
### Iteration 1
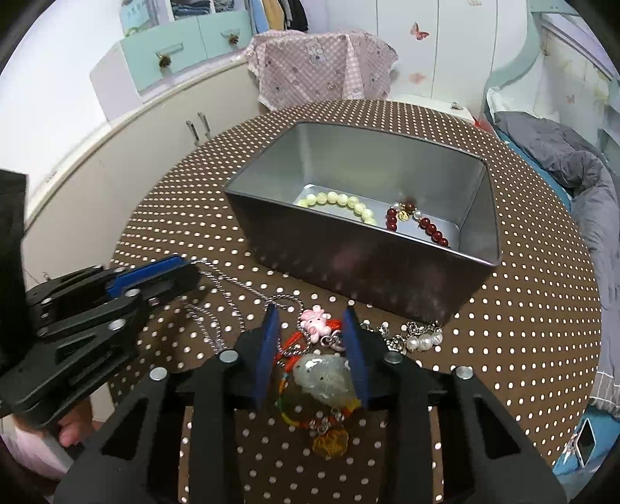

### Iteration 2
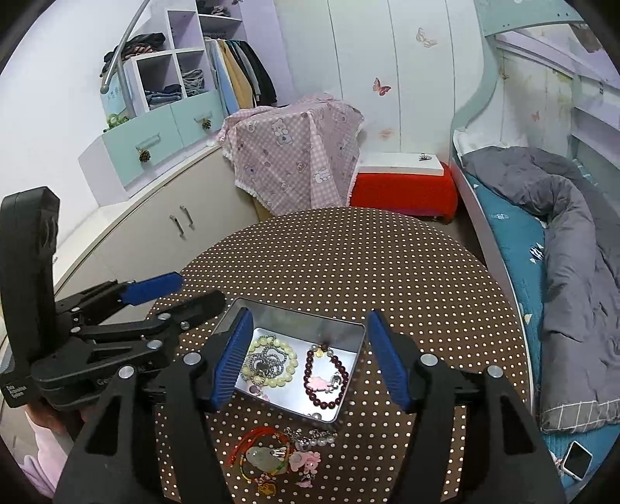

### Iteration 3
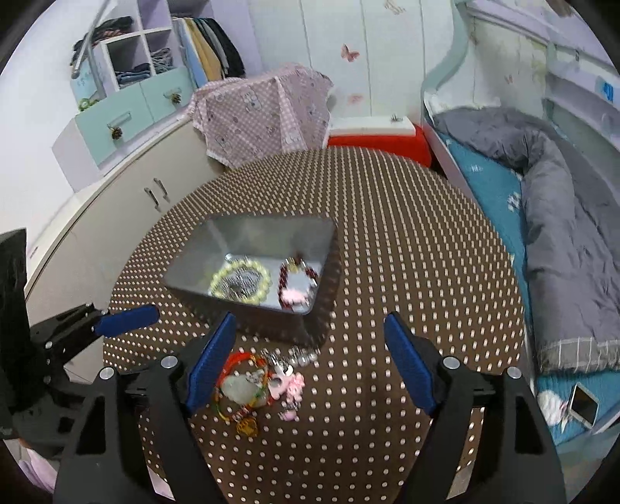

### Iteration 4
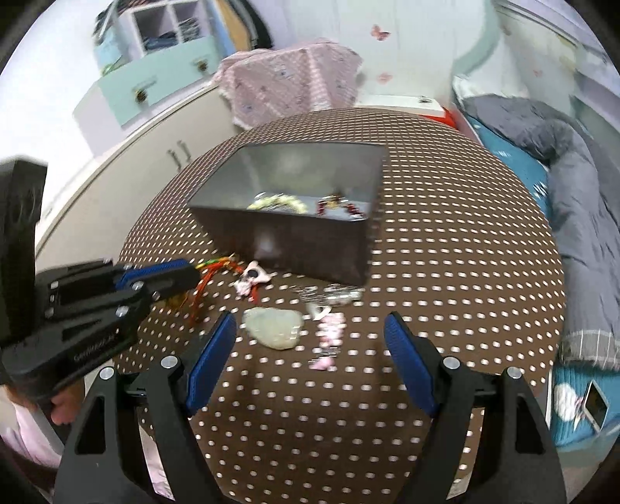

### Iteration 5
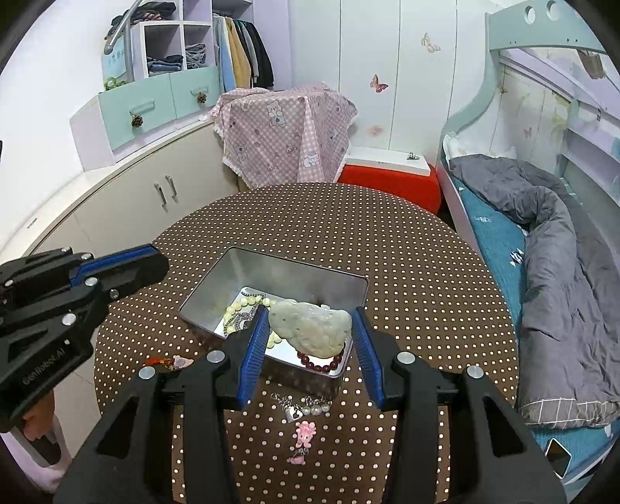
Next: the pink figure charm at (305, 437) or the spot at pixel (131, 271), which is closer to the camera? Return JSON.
{"answer": "spot at pixel (131, 271)"}

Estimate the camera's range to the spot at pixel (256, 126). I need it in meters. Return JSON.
{"answer_m": 1.012}

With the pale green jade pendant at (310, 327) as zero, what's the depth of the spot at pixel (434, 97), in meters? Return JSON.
{"answer_m": 1.092}

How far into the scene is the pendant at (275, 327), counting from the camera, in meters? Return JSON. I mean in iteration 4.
{"answer_m": 0.157}

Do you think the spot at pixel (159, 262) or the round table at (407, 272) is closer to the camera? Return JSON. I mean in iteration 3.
{"answer": "round table at (407, 272)"}

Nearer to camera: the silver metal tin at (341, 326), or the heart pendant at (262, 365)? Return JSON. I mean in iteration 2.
{"answer": "silver metal tin"}

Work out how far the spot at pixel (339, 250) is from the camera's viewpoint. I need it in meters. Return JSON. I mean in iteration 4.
{"answer_m": 0.149}

